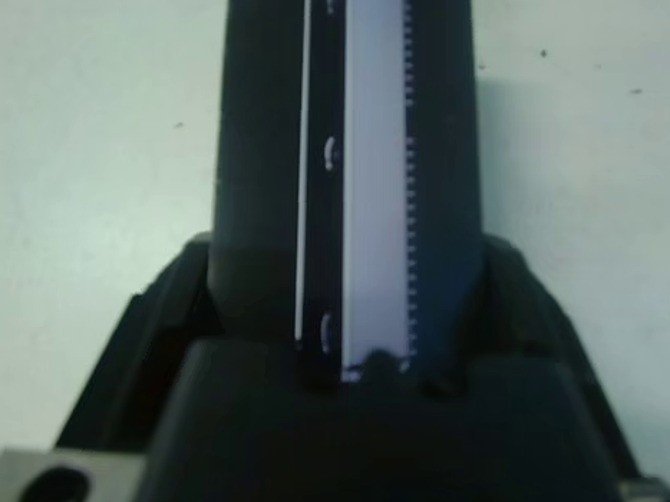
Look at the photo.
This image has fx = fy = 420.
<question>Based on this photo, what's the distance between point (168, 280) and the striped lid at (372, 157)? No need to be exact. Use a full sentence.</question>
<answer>A straight line from point (168, 280) to the striped lid at (372, 157) would be 48 mm long.</answer>
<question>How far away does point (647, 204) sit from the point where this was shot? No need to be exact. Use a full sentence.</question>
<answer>The camera sees point (647, 204) at a depth of 122 mm.</answer>
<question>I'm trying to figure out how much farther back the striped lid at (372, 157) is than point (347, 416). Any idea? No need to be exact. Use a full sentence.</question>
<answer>Compared with point (347, 416), the striped lid at (372, 157) is farther from the lens by 37 mm.</answer>
